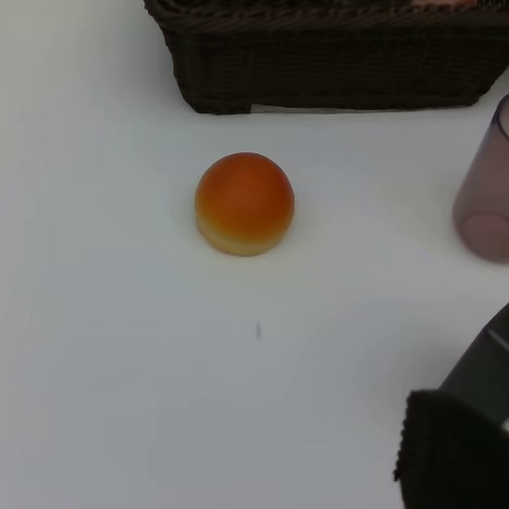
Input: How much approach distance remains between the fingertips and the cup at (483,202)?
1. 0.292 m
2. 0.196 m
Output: 1. 0.292 m
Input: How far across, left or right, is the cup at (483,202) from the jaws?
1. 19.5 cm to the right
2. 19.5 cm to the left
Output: 1. 19.5 cm to the right
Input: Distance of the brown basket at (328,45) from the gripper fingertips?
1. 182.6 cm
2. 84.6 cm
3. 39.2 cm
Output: 3. 39.2 cm
